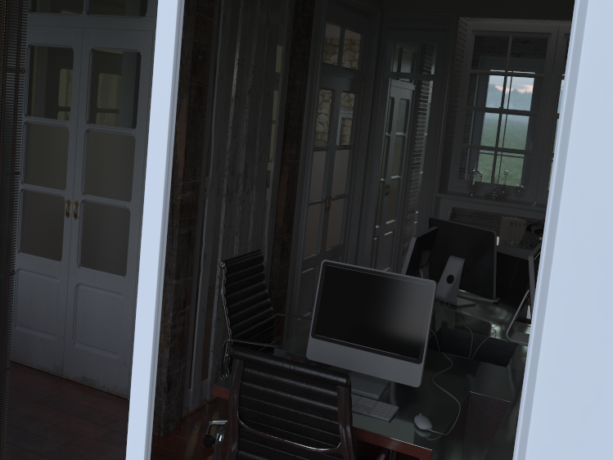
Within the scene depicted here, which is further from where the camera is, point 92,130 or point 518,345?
point 92,130

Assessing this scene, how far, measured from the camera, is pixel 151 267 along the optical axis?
1.75 ft

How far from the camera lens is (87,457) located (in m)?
3.66

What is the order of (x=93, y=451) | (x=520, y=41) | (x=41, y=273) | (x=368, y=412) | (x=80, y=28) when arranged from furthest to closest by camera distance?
(x=520, y=41) → (x=41, y=273) → (x=80, y=28) → (x=93, y=451) → (x=368, y=412)

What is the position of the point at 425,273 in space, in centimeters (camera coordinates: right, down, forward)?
(66, 24, 408)

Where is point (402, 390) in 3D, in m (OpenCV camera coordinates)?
(0.39, 0.65, 3.03)

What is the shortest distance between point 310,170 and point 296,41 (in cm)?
93

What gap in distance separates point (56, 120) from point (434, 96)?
3119 mm

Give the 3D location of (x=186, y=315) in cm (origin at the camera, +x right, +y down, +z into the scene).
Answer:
(-66, 47, 396)

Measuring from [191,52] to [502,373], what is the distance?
2.13 meters

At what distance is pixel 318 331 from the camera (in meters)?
3.04

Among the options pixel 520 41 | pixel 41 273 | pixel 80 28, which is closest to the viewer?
pixel 80 28

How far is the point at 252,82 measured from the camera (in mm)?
4307

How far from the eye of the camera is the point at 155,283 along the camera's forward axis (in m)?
0.53

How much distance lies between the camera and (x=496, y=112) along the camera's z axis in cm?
617

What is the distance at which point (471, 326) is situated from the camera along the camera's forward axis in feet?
13.2

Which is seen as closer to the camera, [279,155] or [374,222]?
[279,155]

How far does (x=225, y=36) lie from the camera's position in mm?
3941

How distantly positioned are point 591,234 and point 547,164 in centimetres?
600

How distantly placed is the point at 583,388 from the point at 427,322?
251cm

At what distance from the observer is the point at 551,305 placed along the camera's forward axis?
1.31 feet

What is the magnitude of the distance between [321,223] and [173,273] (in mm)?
2113

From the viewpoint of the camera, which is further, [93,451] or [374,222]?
[374,222]
